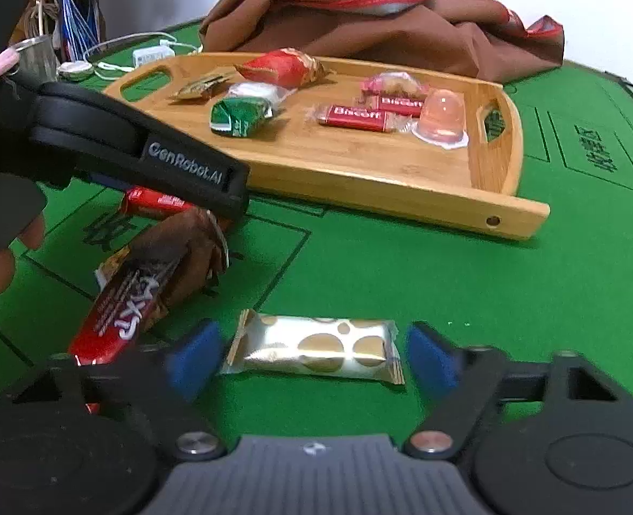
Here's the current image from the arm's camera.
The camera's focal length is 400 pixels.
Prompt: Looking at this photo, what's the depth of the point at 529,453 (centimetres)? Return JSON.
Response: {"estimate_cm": 5.1}

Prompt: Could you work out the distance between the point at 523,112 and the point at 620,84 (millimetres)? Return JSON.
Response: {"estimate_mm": 470}

